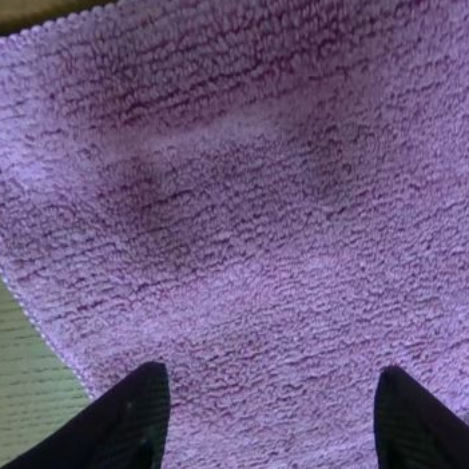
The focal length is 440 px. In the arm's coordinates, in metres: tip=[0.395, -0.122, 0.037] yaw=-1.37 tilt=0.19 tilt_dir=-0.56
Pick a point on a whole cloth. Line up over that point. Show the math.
Whole cloth: at (302, 189)
Where the gripper would land: (247, 292)
Offset right in the image ≈ 0.017 m
Offset up in the image ≈ 0.033 m
Image right, in the arm's axes = (cos(yaw), sin(yaw)) = (cos(-1.37), sin(-1.37)) = (0.199, -0.980)
Image up, in the arm's axes = (-sin(yaw), cos(yaw)) = (0.980, 0.199)
Move = offset right · image right + offset up · image up = 0.017 · (0.199, -0.980) + 0.033 · (0.980, 0.199) = (0.036, -0.010) m
New position = tip + move = (0.395, -0.122) + (0.036, -0.010) = (0.431, -0.132) m
Distance to move = √(0.036² + (-0.010)²) = 0.037 m
Lined up already (within 0.02 m)? 0.037 ≥ 0.02, so no
